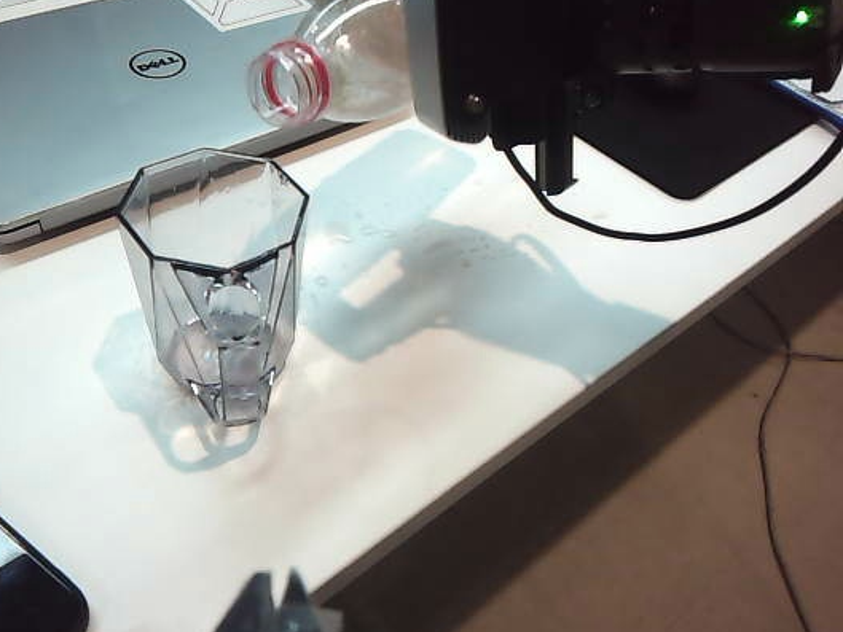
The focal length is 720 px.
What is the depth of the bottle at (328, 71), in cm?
29.5
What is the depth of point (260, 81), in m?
0.299
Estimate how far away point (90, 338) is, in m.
0.383
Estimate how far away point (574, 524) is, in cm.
119.1
